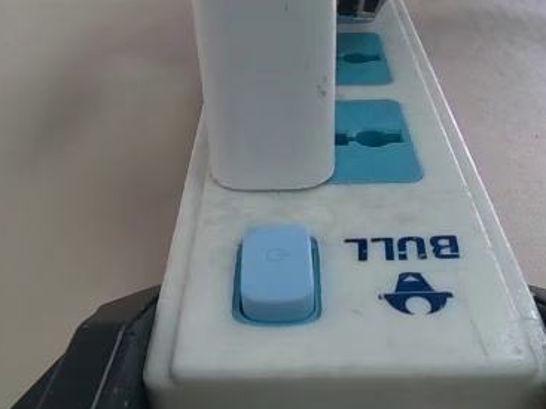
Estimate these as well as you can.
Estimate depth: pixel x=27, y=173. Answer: 0.172 m
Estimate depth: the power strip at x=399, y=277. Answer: 0.090 m
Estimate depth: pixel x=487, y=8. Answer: 0.279 m
